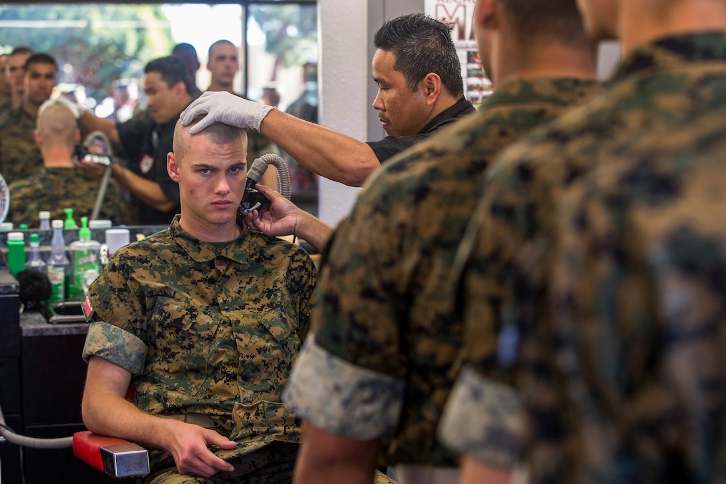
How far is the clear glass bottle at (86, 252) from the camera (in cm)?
357.6
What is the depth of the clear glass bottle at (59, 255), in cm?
356.1
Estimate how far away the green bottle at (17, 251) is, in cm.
351.2
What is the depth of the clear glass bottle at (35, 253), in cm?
355.3
